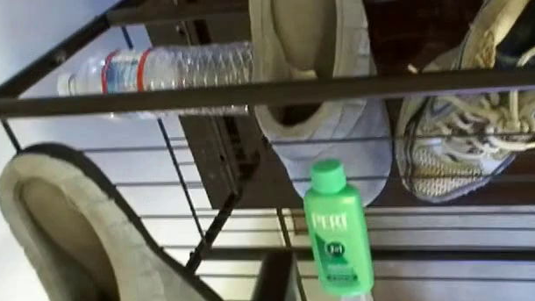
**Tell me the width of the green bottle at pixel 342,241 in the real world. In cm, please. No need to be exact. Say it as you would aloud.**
four centimetres

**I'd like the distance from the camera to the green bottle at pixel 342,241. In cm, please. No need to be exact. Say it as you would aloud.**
forty-three centimetres

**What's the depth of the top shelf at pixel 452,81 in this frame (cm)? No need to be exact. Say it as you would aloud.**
thirty-seven centimetres

